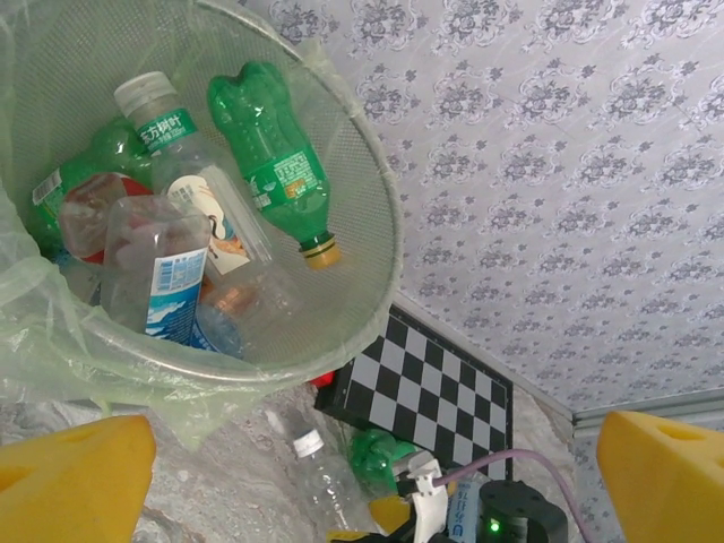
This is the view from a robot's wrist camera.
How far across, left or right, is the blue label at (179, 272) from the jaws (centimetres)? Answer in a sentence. The lateral offset of the blue label at (179, 272) from the gripper fingertips is 12.5 cm left.
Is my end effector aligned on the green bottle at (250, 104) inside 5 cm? No.
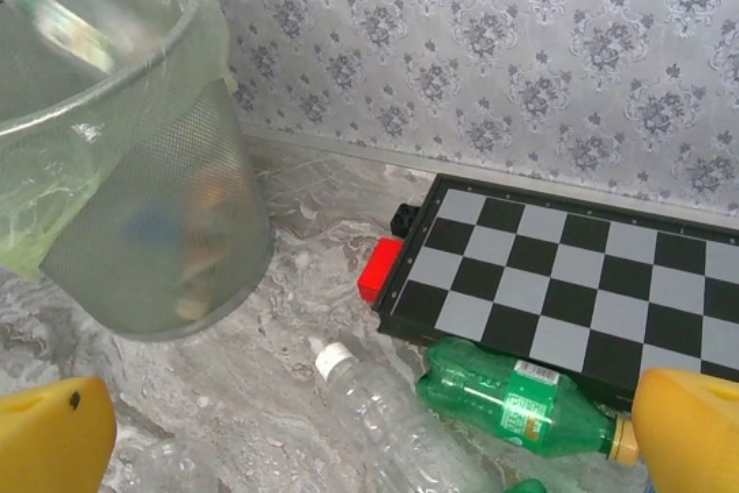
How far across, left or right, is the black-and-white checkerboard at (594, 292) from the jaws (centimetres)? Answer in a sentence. The lateral offset of the black-and-white checkerboard at (594, 292) from the gripper fingertips is 19.2 cm right.
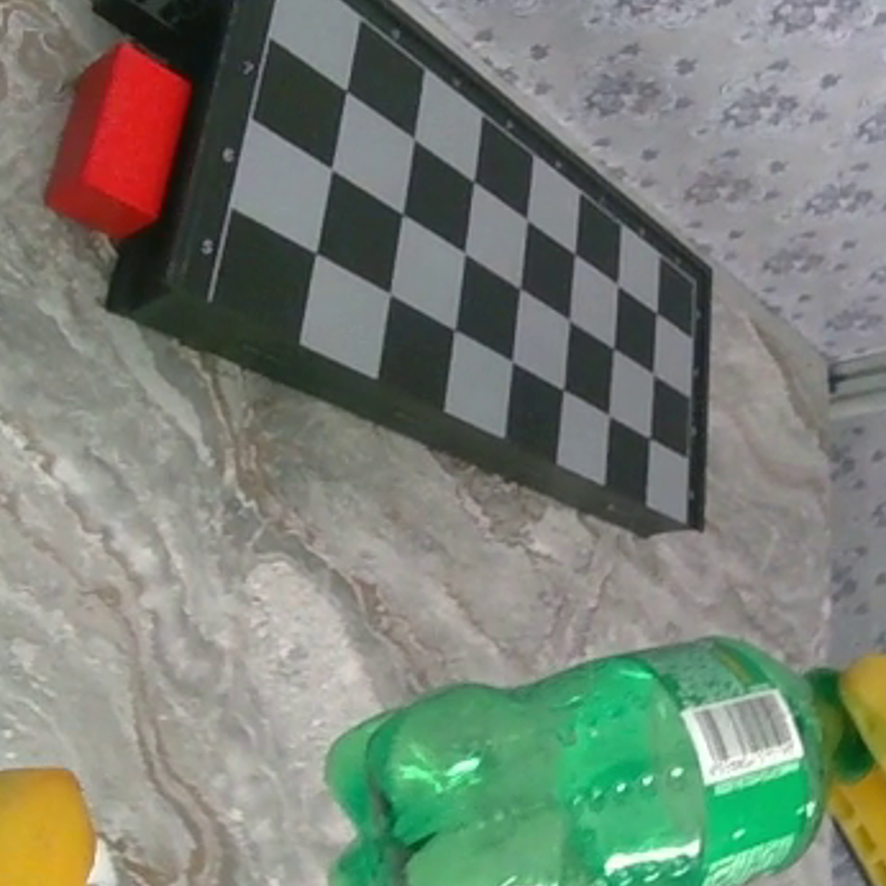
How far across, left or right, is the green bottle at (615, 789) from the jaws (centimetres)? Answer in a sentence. The lateral offset of the green bottle at (615, 789) from the gripper fingertips is 0.8 cm right.
